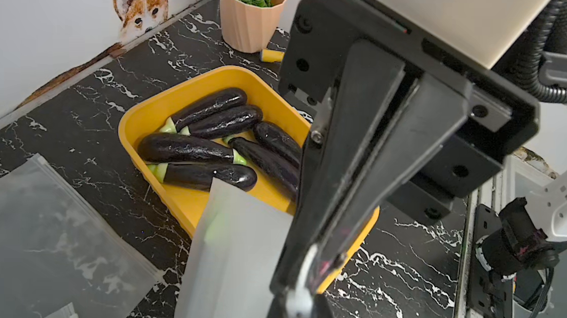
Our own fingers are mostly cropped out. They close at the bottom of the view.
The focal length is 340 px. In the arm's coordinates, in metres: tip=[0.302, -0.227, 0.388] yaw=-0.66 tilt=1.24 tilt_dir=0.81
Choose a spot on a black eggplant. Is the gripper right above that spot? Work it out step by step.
Black eggplant: at (188, 175)
Spot straight below the gripper: (301, 312)
Offset right in the image ≈ -0.073 m
Offset up in the image ≈ 0.254 m
Image right, in the arm's axes = (cos(yaw), sin(yaw)) = (cos(-0.66), sin(-0.66)) = (0.790, -0.613)
Image up, in the arm's axes = (-sin(yaw), cos(yaw)) = (0.613, 0.790)
Move = offset right * image right + offset up * image up = -0.073 * (0.790, -0.613) + 0.254 * (0.613, 0.790) = (0.098, 0.245) m
New position = tip + move = (0.302, -0.227) + (0.098, 0.245) = (0.400, 0.018) m
Distance to move = sqrt(0.098^2 + 0.245^2) = 0.264 m
Lined up (within 0.02 m)? 0.264 >= 0.02, so no
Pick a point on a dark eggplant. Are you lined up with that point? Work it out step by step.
Dark eggplant: at (273, 165)
Spot straight below the gripper: (301, 312)
Offset right in the image ≈ 0.047 m (as if seen from straight overhead; perspective puts the point's pixel left of the landing spot)
Offset up in the image ≈ 0.291 m
Image right, in the arm's axes = (cos(yaw), sin(yaw)) = (cos(-0.66), sin(-0.66)) = (0.790, -0.613)
Image up, in the arm's axes = (-sin(yaw), cos(yaw)) = (0.613, 0.790)
Move = offset right * image right + offset up * image up = 0.047 * (0.790, -0.613) + 0.291 * (0.613, 0.790) = (0.216, 0.201) m
New position = tip + move = (0.302, -0.227) + (0.216, 0.201) = (0.518, -0.026) m
Distance to move = sqrt(0.216^2 + 0.201^2) = 0.295 m
Lined up (within 0.02 m)? 0.295 >= 0.02, so no
